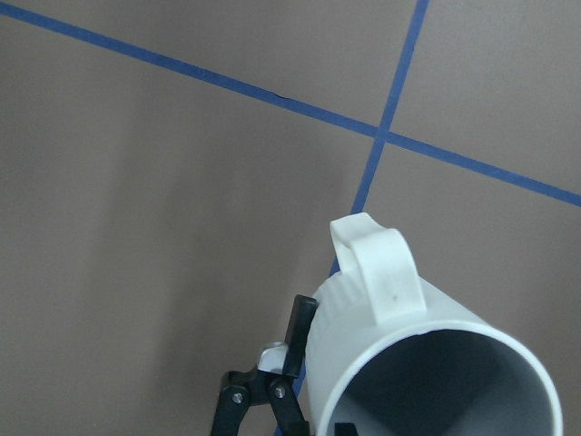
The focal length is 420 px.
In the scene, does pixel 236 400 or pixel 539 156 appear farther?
pixel 539 156

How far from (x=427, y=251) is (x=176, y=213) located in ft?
0.747

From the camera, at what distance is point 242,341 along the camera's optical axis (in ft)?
1.259

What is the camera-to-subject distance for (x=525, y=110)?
1.238 ft

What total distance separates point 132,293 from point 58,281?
0.219 ft

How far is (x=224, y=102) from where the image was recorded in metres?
0.370

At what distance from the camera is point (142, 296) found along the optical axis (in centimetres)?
37.9

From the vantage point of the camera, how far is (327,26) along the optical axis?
0.368m

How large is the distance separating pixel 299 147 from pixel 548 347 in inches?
11.69

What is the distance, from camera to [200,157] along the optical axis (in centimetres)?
37.2

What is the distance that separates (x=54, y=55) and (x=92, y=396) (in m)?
0.304

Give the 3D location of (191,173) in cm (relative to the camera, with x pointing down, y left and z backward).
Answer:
(-4.1, 8.8, -37.3)

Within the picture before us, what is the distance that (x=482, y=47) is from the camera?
1.222ft

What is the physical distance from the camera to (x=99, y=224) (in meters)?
0.373

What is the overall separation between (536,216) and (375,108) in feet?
0.583

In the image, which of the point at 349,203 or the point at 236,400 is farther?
the point at 349,203

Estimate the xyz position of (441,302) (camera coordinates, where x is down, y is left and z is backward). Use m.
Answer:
(0.032, -0.059, -0.165)

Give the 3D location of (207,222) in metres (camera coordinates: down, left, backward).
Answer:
(0.001, 0.074, -0.376)

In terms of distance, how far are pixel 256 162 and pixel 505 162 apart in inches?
8.80

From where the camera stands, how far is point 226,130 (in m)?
0.371
